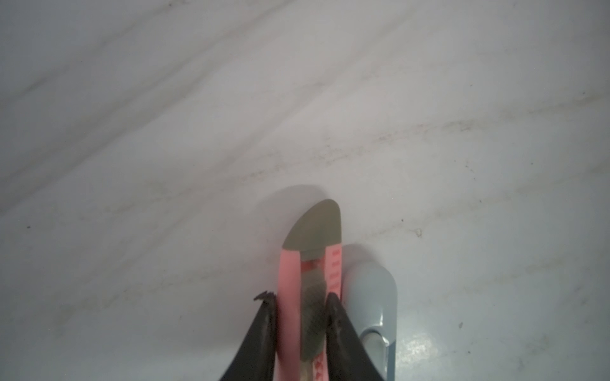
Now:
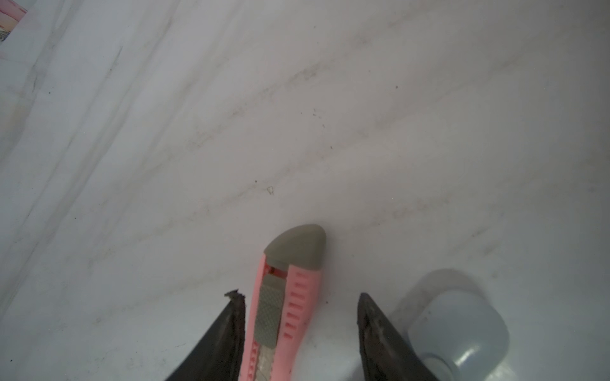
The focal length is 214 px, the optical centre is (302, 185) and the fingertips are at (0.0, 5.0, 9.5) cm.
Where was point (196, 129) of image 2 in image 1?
[326, 141]
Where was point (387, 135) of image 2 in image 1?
[524, 201]
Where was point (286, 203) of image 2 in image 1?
[434, 249]
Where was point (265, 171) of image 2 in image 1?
[413, 211]
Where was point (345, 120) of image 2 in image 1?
[493, 179]
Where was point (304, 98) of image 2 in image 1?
[458, 147]
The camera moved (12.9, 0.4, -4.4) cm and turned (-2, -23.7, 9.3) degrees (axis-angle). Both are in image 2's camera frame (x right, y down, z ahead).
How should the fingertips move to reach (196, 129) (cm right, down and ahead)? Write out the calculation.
Match in image 1: (326, 141)
Lens distortion: small
With the camera's turn undone = (326, 141) rotated by (2, 23.7, -9.3) degrees = (416, 115)
Shift in x = 416 - 196 = 220 px
Pixels from centre = 416 - 302 = 114 px
Depth = (focal length × move right - pixels from centre × move ahead) / shift = (214 × 12.9 - 114 × (-4.4)) / 220 = (2760.6 - (-501.6)) / 220 = 3262.2 / 220 = 14.8 cm
Right of the camera ≈ -7.3 cm
Down from the camera ≈ -3.7 cm
Offset = (right, down, depth) - fingertips = (-7.3, -3.7, 14.8) - (0.0, 5.0, 9.5) = (-7.3, -8.7, 5.3) cm
Between the fingers? no
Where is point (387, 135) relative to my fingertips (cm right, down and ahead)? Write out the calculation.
Match in image 1: (524, 201)
Lens distortion: small
With the camera's turn undone = (524, 201) rotated by (2, 23.7, -9.3) degrees = (881, 121)
Shift in x = 881 - 387 = 494 px
Pixels from centre = 881 - 302 = 579 px
Depth = (focal length × move right - pixels from centre × move ahead) / shift = (214 × 12.9 - 579 × (-4.4)) / 494 = (2760.6 - (-2547.6)) / 494 = 5308.2 / 494 = 10.7 cm
Right of the camera = (x - centre x) × depth / focal length = (387 - 302) × 10.7 / 214 = 4.2 cm
Down from the camera = (y - centre y) × depth / focal length = (135 - 185) × 10.7 / 214 = -2.5 cm
Offset = (right, down, depth) - fingertips = (4.2, -2.5, 10.7) - (0.0, 5.0, 9.5) = (4.2, -7.5, 1.2) cm
Between the fingers? no
